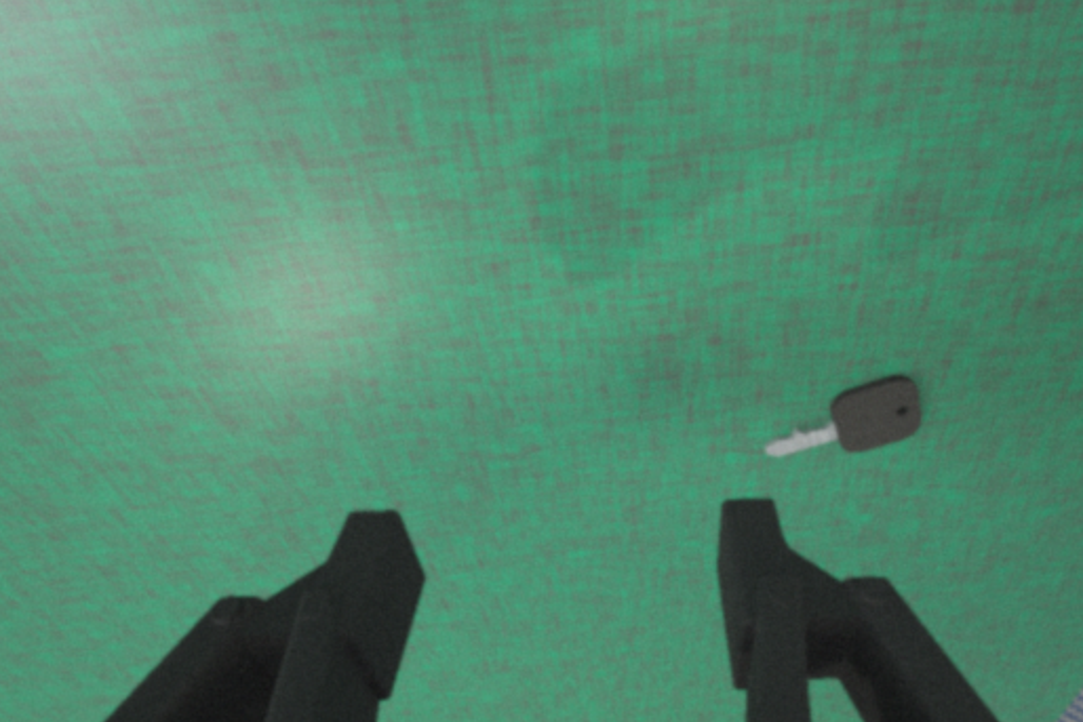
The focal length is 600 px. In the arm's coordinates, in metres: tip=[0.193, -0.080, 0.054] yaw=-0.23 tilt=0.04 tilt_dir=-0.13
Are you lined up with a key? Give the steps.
Key: pixel (862, 417)
Going straight down, the gripper lands at: (574, 353)
Offset right in the image ≈ 0.090 m
Offset up in the image ≈ -0.030 m
Image right, in the arm's axes = (cos(yaw), sin(yaw)) = (cos(-0.23), sin(-0.23)) = (0.974, -0.228)
Image up, in the arm's axes = (-sin(yaw), cos(yaw)) = (0.228, 0.974)
Move = offset right × image right + offset up × image up = 0.090 × (0.974, -0.228) + (-0.030) × (0.228, 0.974) = (0.081, -0.050) m
Goal = tip + move = (0.193, -0.080) + (0.081, -0.050) = (0.274, -0.130) m
Distance to move = √(0.081² + (-0.050)²) = 0.095 m
Lined up (within 0.02 m)? 0.095 ≥ 0.02, so no
